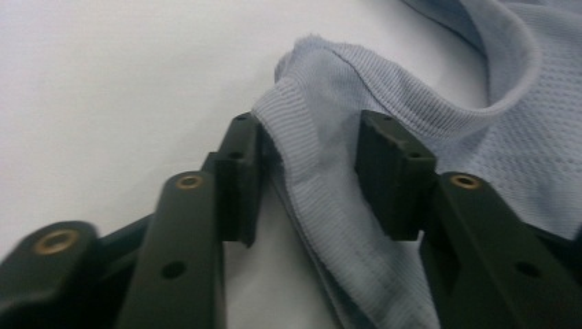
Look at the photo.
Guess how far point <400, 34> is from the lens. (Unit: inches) 6.1 in.
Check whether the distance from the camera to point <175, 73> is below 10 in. Yes.
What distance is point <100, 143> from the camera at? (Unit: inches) 4.1 in.
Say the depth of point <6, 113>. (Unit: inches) 4.1 in.
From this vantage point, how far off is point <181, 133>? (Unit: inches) 4.4 in.
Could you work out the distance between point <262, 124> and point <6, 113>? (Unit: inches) 3.6 in.
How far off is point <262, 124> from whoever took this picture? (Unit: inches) 3.7 in.
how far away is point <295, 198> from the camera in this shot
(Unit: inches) 3.7 in.
